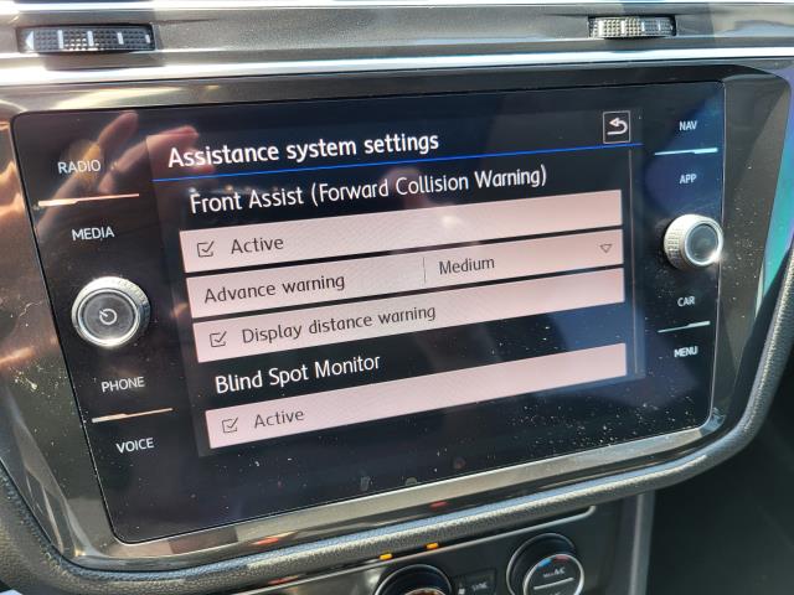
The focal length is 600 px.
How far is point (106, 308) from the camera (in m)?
0.177
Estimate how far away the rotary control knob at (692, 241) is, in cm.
23.0
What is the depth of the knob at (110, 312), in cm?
18.2
